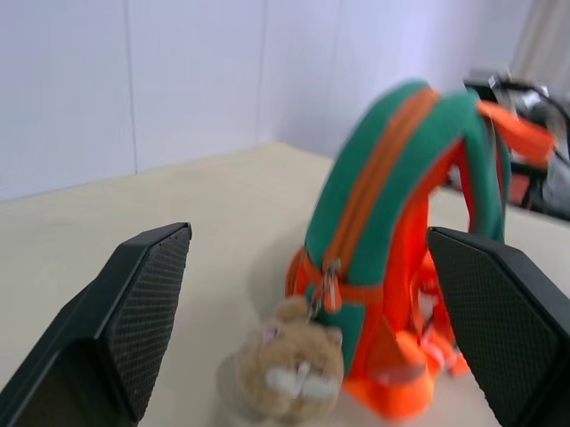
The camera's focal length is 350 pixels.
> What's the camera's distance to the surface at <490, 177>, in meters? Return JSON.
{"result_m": 0.208}
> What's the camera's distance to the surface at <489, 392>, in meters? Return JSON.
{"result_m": 0.073}
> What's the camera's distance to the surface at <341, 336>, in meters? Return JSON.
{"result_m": 0.223}
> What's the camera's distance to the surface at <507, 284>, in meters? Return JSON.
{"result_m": 0.068}
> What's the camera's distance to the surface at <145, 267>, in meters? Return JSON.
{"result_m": 0.071}
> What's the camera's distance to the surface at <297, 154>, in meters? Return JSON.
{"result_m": 0.819}
